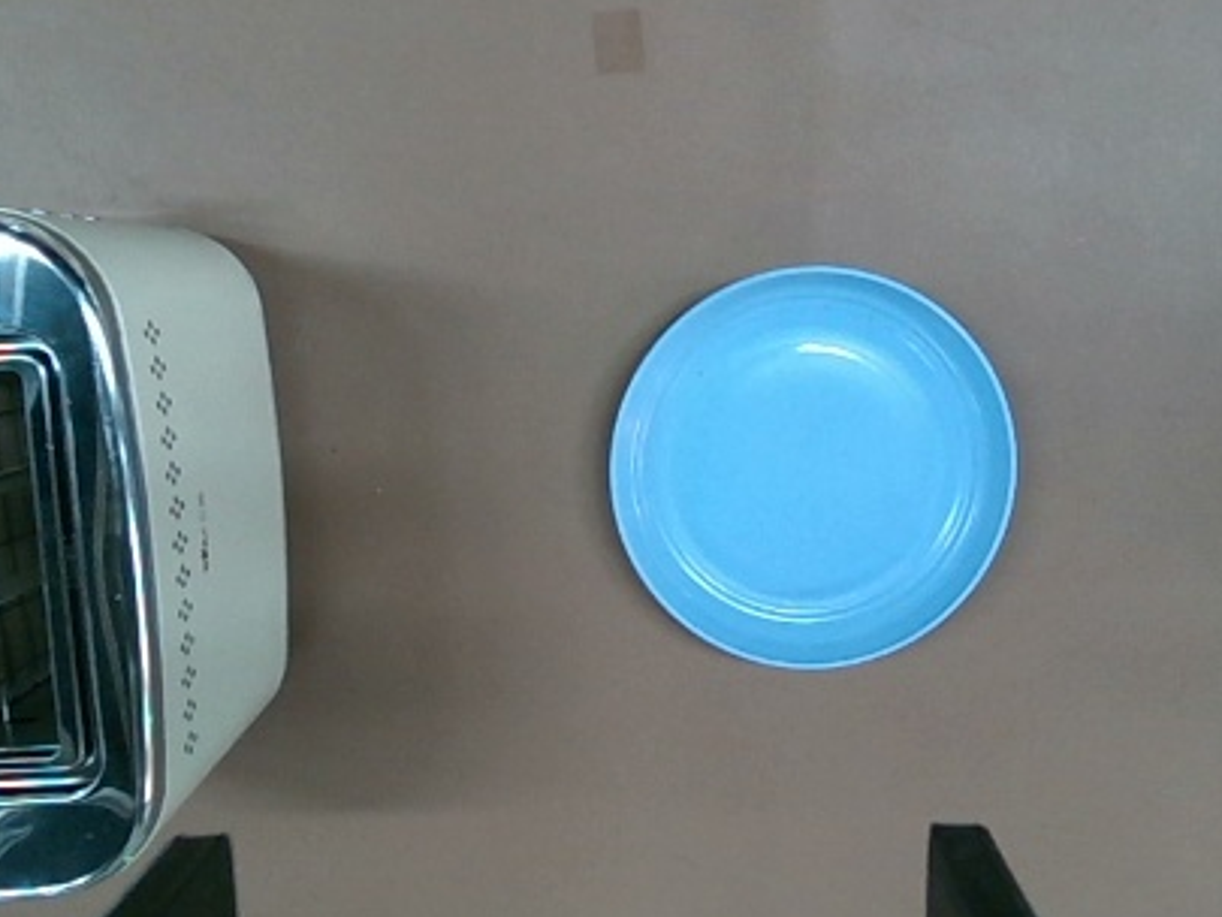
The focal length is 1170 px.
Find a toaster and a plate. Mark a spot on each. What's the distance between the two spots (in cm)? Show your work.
Toaster: pixel (55, 378), depth ≈ 39.6 cm
Plate: pixel (813, 463), depth ≈ 58.3 cm
Gap in the image plane ≈ 28.4 cm
Depth gap = 58.3 − 39.6 = 18.7 cm
Distance = √(gap in the image plane² + depth gap²) = √(28.4² + 18.7²) = 34.0 cm
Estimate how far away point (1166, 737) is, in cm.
61.3
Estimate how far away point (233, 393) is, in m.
0.501
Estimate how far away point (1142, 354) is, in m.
0.589
